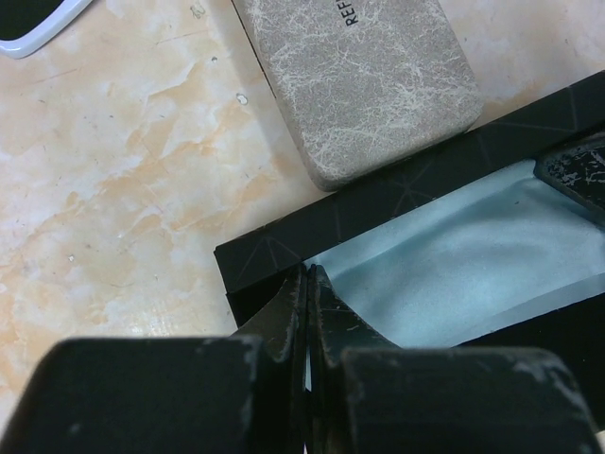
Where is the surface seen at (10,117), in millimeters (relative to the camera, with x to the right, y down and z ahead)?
(-134, -50, 165)

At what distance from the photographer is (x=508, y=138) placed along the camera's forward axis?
12.9 cm

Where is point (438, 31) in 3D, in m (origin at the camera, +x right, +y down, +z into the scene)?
(0.046, -0.068, 0.128)

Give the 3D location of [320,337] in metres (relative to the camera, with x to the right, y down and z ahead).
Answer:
(0.003, 0.023, 0.079)

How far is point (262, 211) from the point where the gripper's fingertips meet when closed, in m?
0.035

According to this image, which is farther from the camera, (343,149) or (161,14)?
(161,14)

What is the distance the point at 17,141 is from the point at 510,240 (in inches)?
8.54

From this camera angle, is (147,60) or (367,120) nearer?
(367,120)

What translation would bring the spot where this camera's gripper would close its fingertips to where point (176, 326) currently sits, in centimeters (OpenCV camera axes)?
(-5.7, 2.3, 0.8)

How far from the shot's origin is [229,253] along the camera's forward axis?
12.9 cm

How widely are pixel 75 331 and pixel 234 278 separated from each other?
85mm

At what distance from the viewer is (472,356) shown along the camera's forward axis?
3.3 centimetres

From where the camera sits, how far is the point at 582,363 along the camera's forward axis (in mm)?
144

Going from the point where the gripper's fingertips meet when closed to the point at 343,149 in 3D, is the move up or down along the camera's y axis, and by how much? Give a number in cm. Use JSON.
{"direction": "up", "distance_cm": 4.6}

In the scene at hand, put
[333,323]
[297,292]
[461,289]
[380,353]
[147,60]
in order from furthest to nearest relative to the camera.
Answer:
1. [147,60]
2. [461,289]
3. [297,292]
4. [333,323]
5. [380,353]

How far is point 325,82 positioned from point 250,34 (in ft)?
0.116

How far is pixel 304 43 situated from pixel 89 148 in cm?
10.7

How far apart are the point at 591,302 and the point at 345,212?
0.352 feet

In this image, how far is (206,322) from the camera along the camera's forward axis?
0.157m

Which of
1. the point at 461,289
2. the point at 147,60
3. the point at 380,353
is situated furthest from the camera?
the point at 147,60

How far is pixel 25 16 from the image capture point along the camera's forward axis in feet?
0.535

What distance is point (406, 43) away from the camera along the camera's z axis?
128mm

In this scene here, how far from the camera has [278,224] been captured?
13.0cm

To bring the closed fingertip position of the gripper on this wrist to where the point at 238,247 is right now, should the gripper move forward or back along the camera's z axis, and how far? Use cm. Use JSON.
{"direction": "back", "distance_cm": 2.0}

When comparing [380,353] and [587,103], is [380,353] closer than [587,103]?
Yes

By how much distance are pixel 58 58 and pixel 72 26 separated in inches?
0.64

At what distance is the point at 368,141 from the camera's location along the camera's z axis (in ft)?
0.413
